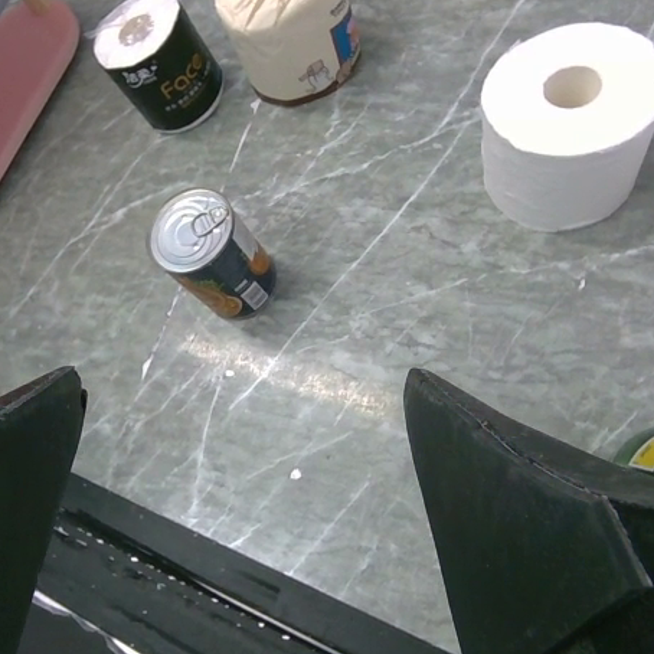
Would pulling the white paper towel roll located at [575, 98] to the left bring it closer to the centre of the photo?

Yes

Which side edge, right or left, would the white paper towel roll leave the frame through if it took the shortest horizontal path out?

Right

